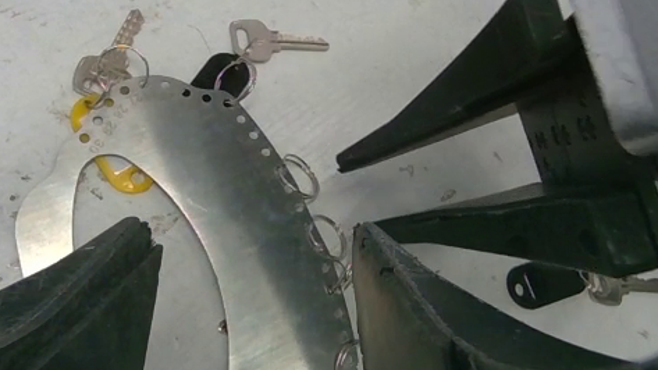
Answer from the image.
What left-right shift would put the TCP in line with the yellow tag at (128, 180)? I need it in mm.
left: 56

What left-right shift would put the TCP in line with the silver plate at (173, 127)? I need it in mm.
left: 39

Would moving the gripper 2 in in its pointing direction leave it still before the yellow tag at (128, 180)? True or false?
true

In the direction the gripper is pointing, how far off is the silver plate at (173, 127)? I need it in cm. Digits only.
10.0

